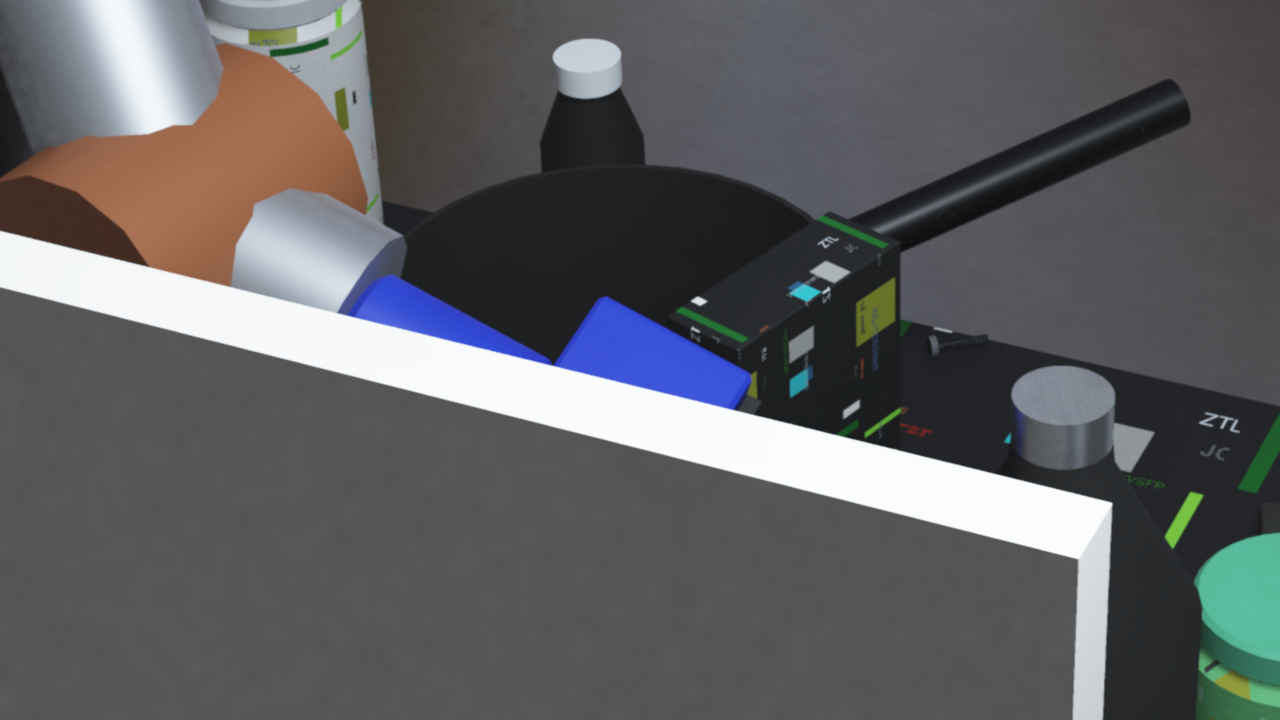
Weighing pixel (x=682, y=265) against pixel (x=124, y=97) for camera distance, the nearer is pixel (x=124, y=97).
Comparing pixel (x=1054, y=15) with pixel (x=531, y=396), the object at greater depth is pixel (x=1054, y=15).
The distance from the camera to pixel (x=463, y=305) is 1.5 metres.
The z-distance from the camera to pixel (x=1265, y=692) is 1.2 metres.
